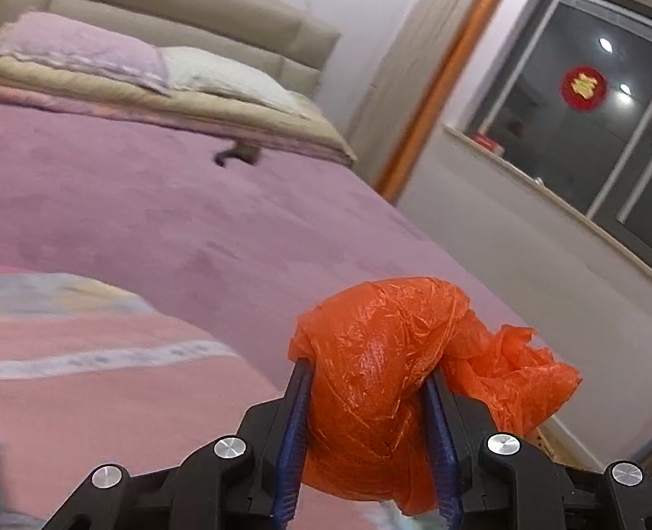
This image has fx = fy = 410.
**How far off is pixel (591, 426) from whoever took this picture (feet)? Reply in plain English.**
The depth of pixel (591, 426) is 5.0 feet.

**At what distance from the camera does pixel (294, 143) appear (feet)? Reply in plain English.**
The camera is separated from pixel (294, 143) by 5.7 feet.

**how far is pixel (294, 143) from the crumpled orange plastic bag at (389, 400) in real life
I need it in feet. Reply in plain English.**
Between the crumpled orange plastic bag at (389, 400) and pixel (294, 143), the distance is 5.7 feet.

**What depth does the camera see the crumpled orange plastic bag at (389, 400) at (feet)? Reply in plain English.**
The crumpled orange plastic bag at (389, 400) is at a depth of 0.3 feet.

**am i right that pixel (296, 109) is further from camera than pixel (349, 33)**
No

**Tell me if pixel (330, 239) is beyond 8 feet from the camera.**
No

